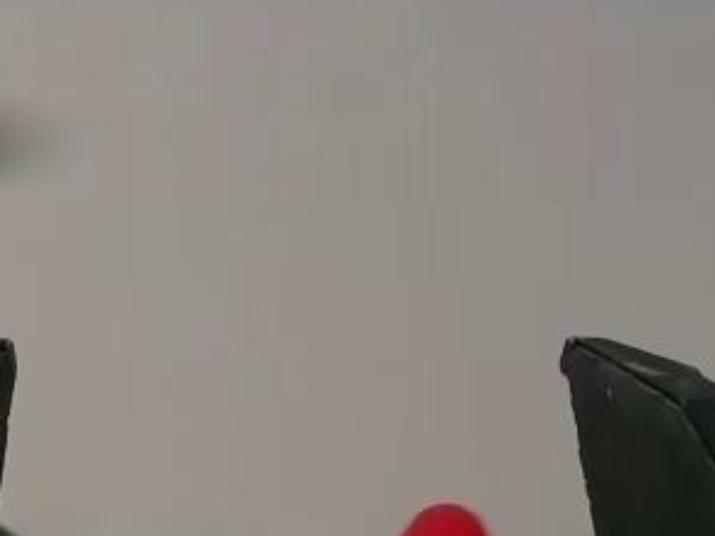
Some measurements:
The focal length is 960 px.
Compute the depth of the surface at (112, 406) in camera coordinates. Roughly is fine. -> 0.21 m
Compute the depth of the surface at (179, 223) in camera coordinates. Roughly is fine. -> 0.25 m
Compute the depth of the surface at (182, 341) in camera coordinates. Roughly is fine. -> 0.22 m
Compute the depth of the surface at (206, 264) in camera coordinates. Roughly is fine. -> 0.24 m
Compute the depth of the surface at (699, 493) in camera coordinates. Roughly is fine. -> 0.09 m
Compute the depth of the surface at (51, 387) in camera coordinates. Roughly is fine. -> 0.21 m
